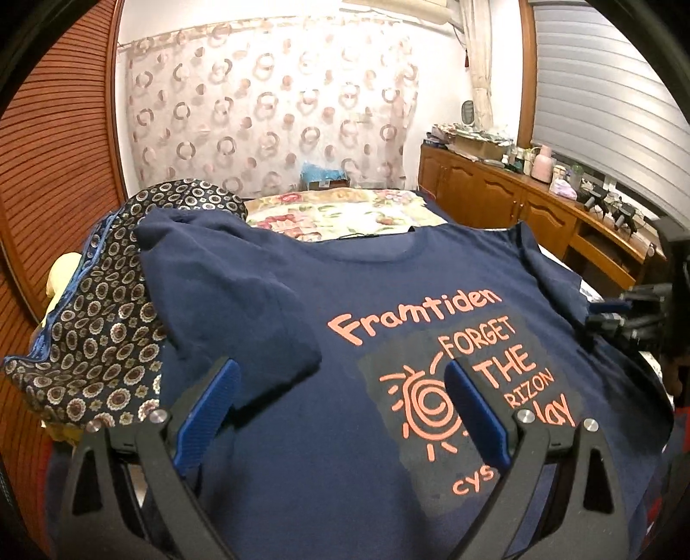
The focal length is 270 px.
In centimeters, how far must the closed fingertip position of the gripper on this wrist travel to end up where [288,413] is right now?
6.6

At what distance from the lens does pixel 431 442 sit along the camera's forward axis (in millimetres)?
142

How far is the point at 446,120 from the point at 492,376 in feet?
7.77

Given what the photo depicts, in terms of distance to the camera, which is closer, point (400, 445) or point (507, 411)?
point (507, 411)

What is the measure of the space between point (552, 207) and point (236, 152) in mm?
1987

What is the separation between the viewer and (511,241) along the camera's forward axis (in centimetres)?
36.6

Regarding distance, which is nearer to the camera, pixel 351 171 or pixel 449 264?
pixel 449 264

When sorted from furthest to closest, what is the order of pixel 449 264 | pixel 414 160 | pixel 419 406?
pixel 414 160
pixel 449 264
pixel 419 406

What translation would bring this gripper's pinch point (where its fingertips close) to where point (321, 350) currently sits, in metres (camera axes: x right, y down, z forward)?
(-0.016, 0.015, 0.074)

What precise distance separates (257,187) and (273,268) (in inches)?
70.66

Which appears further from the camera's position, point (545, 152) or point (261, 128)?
point (261, 128)

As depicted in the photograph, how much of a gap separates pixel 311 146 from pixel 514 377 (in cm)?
195.8

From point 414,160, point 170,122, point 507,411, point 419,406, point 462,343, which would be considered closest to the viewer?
point 507,411

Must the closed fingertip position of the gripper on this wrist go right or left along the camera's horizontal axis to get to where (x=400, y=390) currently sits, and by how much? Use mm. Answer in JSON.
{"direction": "right", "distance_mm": 41}

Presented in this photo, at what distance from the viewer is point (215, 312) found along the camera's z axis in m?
0.16

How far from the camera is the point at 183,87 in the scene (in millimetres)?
1185

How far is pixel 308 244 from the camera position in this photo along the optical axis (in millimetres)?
333

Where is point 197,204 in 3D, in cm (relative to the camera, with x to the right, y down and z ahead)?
(-16.0, -9.0, 25.1)

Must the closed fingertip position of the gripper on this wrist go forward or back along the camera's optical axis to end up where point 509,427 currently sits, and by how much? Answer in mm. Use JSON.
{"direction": "back", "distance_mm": 71}

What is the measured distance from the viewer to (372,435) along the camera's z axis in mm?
147

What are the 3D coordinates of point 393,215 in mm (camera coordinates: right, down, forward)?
(231, -321, 1167)

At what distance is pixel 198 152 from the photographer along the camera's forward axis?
4.967ft

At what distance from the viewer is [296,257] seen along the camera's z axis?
1.012 feet

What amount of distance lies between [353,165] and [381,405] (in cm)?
200.6

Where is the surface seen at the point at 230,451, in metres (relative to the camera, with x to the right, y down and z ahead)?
(-0.069, 0.102, 0.130)

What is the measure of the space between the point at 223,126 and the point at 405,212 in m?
1.39

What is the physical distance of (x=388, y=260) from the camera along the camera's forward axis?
31.1cm
